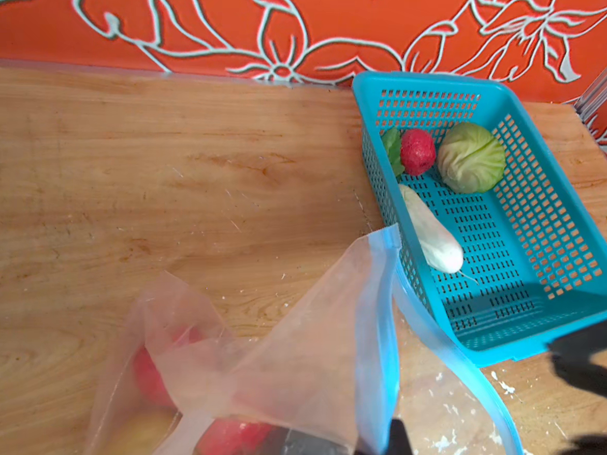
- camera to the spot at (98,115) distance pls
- Approximately 19.3 in
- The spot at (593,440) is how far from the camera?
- Approximately 3.0 in
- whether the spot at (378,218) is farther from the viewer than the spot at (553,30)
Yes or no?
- No
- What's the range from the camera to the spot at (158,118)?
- Approximately 19.7 in
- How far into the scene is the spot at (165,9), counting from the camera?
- Approximately 19.8 in
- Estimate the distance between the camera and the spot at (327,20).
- Approximately 20.7 in
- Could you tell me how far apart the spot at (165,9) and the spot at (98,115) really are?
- Approximately 6.0 in
